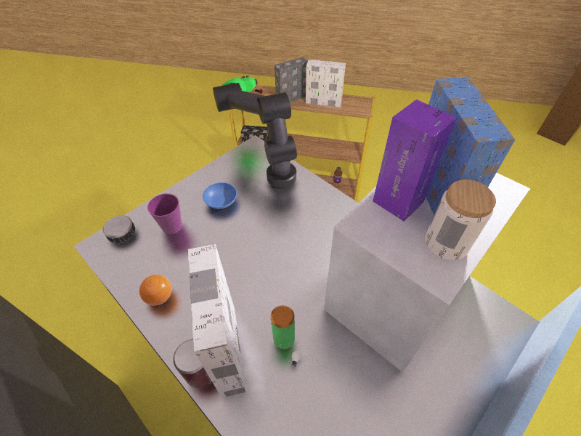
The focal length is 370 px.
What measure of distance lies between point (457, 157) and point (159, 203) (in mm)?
834

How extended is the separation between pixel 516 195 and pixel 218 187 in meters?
0.844

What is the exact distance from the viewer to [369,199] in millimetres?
745

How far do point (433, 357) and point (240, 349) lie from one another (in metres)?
0.462

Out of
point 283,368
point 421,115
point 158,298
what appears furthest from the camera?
point 158,298

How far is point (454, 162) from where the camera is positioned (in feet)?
2.028

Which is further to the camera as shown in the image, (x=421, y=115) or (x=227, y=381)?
(x=227, y=381)

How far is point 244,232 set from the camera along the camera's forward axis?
3.702ft

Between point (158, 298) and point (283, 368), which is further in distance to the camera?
point (158, 298)

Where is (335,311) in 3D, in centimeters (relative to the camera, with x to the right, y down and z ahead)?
(11.2, 23.1, 91.9)

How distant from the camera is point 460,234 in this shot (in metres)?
0.590

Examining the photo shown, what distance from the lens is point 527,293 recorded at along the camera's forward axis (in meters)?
1.978

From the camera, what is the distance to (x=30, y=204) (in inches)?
95.91

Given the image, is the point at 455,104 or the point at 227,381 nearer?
the point at 455,104

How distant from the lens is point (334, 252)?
751mm

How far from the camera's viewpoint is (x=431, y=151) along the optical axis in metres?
0.582

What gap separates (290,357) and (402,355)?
0.852 ft

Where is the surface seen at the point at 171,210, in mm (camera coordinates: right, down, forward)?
(-367, -23, 1139)

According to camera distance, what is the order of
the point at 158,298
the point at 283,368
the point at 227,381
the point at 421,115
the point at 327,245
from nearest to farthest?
the point at 421,115 < the point at 227,381 < the point at 283,368 < the point at 158,298 < the point at 327,245

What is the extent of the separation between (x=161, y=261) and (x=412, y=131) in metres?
0.788

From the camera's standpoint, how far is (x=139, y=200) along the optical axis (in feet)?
8.027

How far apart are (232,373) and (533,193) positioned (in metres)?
2.458

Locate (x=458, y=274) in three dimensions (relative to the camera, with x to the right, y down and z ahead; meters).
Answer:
(0.287, 0.096, 0.633)
